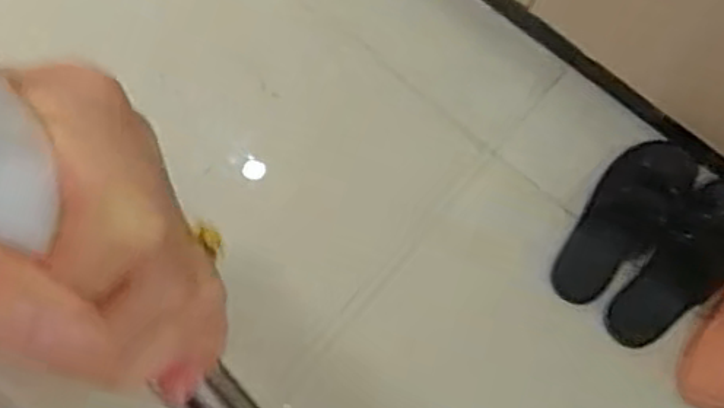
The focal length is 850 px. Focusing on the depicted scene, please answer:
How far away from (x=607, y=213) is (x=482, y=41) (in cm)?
28.4

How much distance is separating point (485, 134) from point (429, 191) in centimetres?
10.8

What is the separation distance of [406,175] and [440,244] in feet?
0.34

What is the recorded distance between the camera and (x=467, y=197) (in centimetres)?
112.0

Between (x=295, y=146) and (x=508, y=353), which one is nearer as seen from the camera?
(x=508, y=353)

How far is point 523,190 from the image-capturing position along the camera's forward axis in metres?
1.12

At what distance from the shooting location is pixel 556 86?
114.0 centimetres

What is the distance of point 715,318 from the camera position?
1051 mm

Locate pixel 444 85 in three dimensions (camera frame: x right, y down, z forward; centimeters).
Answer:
(11.1, -16.0, 115.1)

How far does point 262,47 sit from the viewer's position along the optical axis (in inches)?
45.71

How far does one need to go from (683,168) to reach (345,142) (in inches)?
17.20

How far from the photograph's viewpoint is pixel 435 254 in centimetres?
109.1

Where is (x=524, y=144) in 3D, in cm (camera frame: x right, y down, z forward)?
(21.4, -7.8, 112.8)

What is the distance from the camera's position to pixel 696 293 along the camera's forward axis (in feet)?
3.45

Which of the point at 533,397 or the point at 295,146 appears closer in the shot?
the point at 533,397

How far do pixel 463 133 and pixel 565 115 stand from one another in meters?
0.14

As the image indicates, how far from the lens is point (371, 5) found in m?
1.17

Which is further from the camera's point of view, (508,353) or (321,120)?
(321,120)

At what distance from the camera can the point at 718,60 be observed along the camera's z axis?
89.9 centimetres

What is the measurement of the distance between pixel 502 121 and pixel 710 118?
262 millimetres

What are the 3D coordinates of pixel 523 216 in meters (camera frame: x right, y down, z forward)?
(0.209, 0.016, 1.108)
